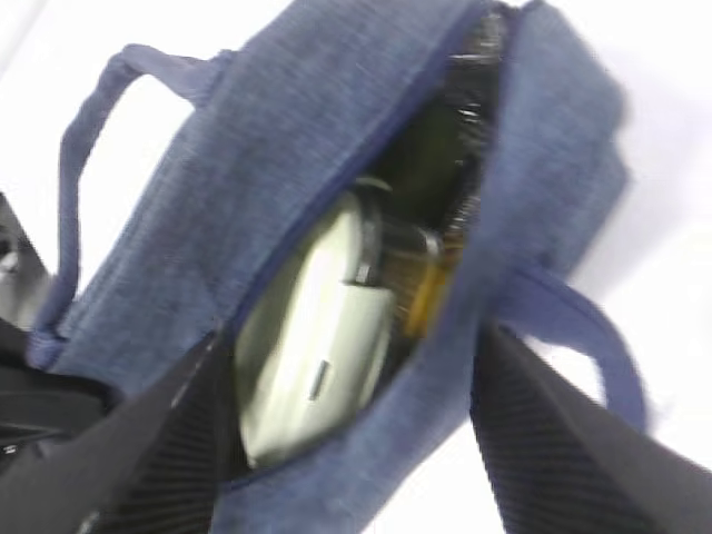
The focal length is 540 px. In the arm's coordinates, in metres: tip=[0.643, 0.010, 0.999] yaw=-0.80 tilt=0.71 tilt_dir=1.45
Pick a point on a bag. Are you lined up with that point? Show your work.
Bag: pixel (300, 108)
Going straight down, the gripper lands at: (525, 325)
Error right in the picture ≈ -0.031 m
Error up in the picture ≈ 0.072 m
Picture right, in the arm's axes = (cos(yaw), sin(yaw)) = (cos(-0.80), sin(-0.80)) = (0.697, -0.717)
Picture up, in the arm's axes = (-sin(yaw), cos(yaw)) = (0.717, 0.697)
Move = error right × picture right + error up × picture up = -0.031 × (0.697, -0.717) + 0.072 × (0.717, 0.697) = (0.030, 0.072) m
Goal = tip + move = (0.643, 0.010) + (0.030, 0.072) = (0.673, 0.082) m
Length of the move = √(0.030² + 0.072²) = 0.078 m
Lined up (within 0.02 m)? 0.078 ≥ 0.02, so no
